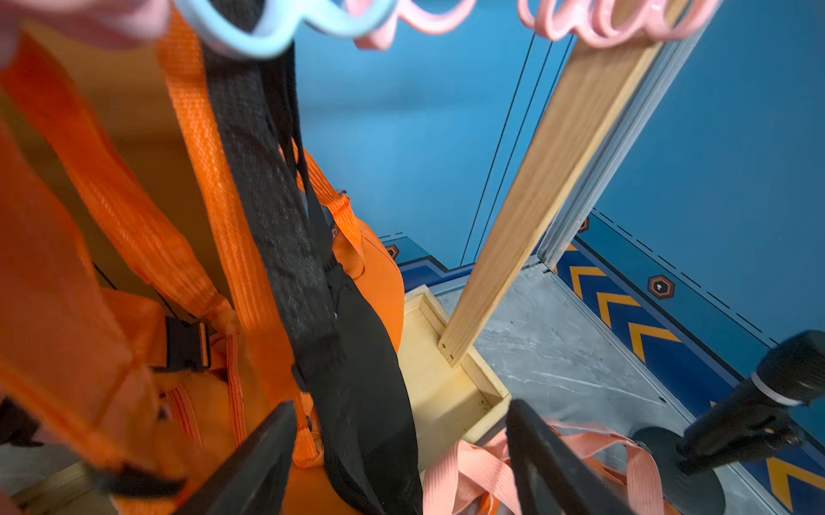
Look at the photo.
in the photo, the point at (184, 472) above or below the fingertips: Below.
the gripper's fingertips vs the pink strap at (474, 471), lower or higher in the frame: Higher.
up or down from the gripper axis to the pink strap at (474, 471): Down.
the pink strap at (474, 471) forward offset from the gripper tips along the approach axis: 14.8 cm.
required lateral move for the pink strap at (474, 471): Right.
